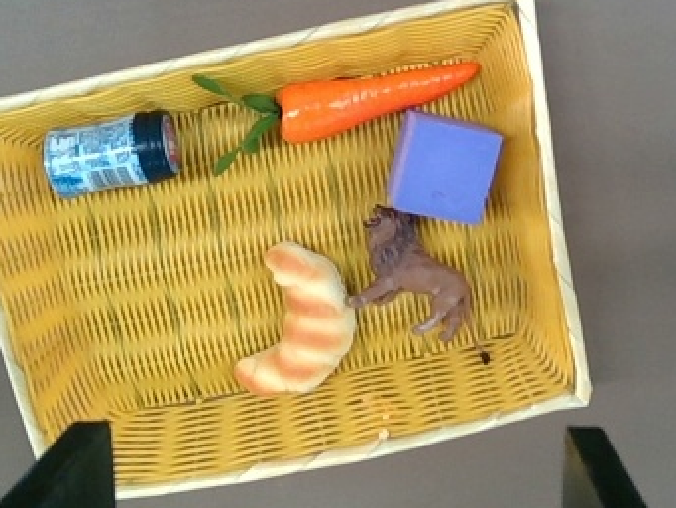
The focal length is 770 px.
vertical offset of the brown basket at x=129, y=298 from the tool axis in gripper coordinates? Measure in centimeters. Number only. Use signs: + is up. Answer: -8.7
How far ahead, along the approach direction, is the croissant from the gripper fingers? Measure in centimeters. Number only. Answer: 37.5
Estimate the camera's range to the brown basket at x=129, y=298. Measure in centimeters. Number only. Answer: 56.9
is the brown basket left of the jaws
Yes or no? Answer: Yes
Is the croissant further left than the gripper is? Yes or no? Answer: Yes
